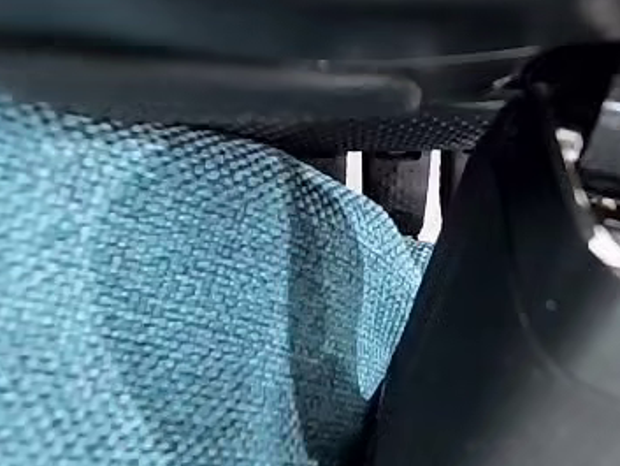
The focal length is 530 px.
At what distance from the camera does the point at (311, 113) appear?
6.6 cm
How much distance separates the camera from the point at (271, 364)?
8.0 cm
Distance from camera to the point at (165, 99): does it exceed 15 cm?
no
